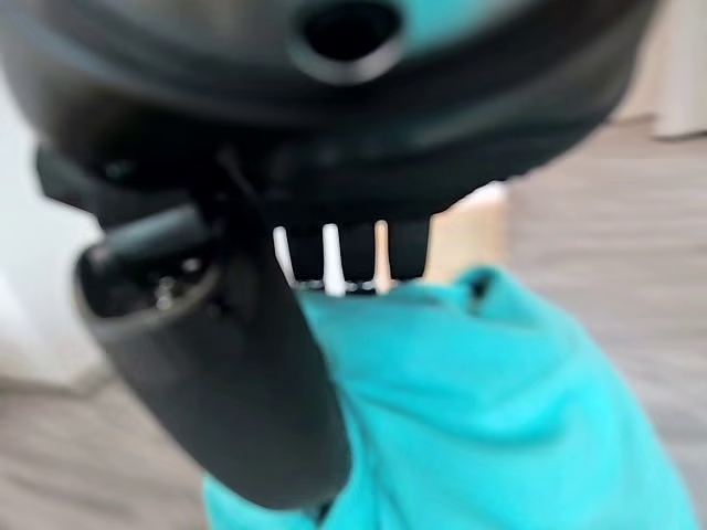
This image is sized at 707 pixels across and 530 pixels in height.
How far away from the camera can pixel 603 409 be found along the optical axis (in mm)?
111

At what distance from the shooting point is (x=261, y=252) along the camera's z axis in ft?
0.21

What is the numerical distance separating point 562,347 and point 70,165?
0.13 meters

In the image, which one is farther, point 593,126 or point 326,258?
point 326,258

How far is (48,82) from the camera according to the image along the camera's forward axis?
0.04m

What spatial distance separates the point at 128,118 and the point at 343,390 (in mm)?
81

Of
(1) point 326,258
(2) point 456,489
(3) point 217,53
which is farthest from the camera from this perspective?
(1) point 326,258

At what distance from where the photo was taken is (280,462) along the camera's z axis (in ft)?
0.24

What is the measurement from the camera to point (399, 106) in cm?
4.8

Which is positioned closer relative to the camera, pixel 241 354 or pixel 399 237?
pixel 241 354

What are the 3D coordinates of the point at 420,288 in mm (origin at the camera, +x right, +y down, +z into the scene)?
(25, 4, 121)

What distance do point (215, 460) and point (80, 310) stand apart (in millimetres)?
41

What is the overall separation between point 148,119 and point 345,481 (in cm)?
9.2

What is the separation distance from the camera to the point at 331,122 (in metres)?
0.05

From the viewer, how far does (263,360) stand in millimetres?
64

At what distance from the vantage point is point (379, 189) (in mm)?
62

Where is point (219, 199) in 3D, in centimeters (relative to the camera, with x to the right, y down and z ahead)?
(-2.4, -1.4, 6.0)
